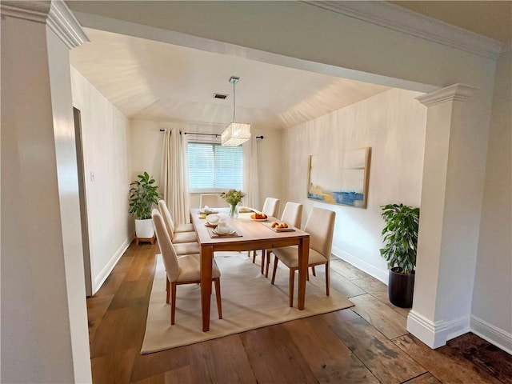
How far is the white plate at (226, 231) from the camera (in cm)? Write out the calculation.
Edges: (212, 231), (236, 231)
Actual size ≈ 21.8 cm
Size in pixels = 236 - 212 = 24 px
Focal length ≈ 220 px
Depth = focal length × actual size / size in pixels = 220 × 21.8 / 24 = 199.8 cm
